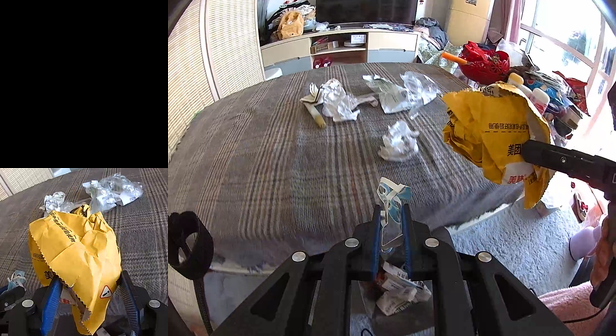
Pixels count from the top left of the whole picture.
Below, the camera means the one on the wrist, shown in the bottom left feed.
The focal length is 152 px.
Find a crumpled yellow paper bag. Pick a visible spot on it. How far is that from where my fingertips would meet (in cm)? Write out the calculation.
Where the fingertips would meet: pixel (90, 279), depth ≈ 12.9 cm
Crumpled yellow paper bag: pixel (76, 248), depth ≈ 10.6 cm
Ahead = object depth − fingertip depth = 10.6 − 12.9 = -2.3 cm
Right of the fingertips ≈ -1.0 cm
Down from the fingertips ≈ -2.9 cm
Total distance = √(ahead² + right² + down²) = √((-2.3)² + (-1.0)² + (-2.9)²) = 3.8 cm
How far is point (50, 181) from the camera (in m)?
0.64
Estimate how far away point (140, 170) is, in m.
0.42
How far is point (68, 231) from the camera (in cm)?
11.6
